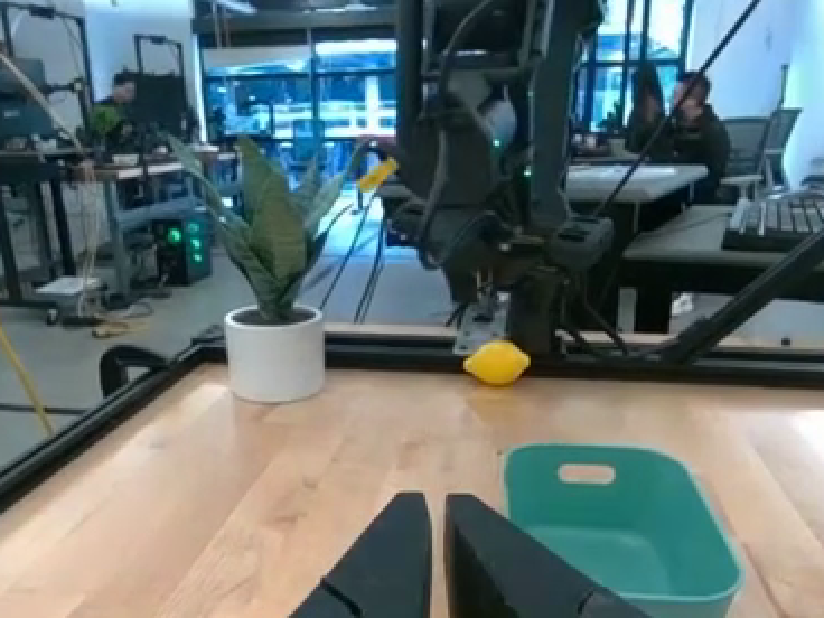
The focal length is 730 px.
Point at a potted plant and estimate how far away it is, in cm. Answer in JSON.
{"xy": [272, 240], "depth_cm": 64.3}
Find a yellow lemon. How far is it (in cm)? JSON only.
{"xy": [495, 363], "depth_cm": 70.3}
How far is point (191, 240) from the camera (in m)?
4.753
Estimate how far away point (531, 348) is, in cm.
74.5
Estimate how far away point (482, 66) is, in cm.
50.0
